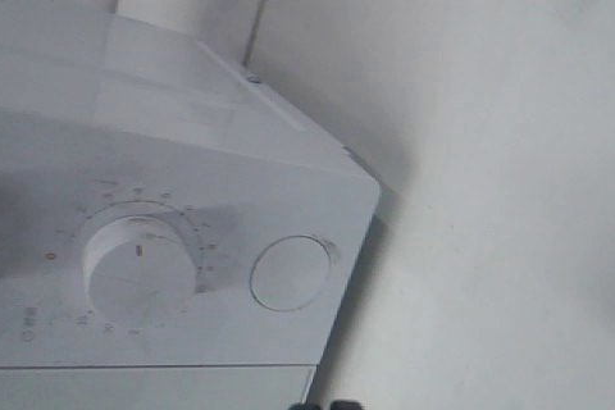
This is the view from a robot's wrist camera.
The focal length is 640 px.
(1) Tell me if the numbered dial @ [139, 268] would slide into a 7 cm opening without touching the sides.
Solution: Yes
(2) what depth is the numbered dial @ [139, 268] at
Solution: 21.6 cm
